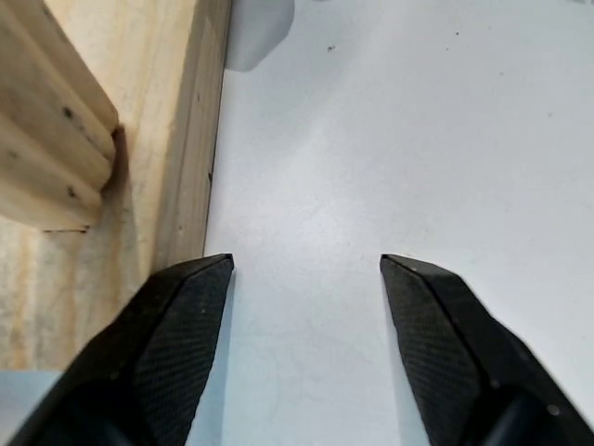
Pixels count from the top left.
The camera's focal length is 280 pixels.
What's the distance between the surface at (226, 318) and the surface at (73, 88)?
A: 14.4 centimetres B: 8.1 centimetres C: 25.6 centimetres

B

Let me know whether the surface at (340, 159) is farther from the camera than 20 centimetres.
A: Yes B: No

B

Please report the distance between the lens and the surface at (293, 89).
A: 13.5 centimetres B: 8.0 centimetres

A

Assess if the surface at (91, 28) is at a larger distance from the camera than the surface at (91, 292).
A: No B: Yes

B

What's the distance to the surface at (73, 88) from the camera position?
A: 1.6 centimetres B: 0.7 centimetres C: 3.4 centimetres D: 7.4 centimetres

D

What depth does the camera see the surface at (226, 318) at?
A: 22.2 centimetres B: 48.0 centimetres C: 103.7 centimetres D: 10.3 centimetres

D

